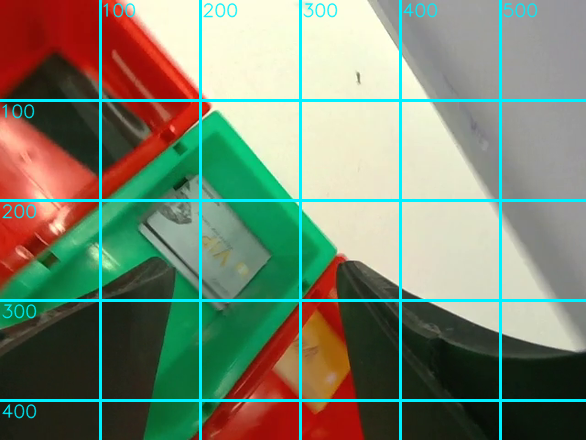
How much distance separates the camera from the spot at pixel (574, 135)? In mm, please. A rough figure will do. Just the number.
417
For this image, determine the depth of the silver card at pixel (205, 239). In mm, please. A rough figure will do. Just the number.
293
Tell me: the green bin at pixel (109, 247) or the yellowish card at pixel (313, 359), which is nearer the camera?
green bin
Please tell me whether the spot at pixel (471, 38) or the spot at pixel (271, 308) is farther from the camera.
spot at pixel (471, 38)
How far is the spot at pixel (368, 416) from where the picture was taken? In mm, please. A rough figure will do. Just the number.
110
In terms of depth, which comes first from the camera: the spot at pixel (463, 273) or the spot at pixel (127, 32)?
spot at pixel (127, 32)
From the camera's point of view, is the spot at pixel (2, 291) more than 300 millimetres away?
No
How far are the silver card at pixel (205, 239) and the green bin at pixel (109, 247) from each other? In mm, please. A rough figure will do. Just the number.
68
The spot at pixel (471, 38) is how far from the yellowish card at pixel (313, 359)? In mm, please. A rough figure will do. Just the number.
355
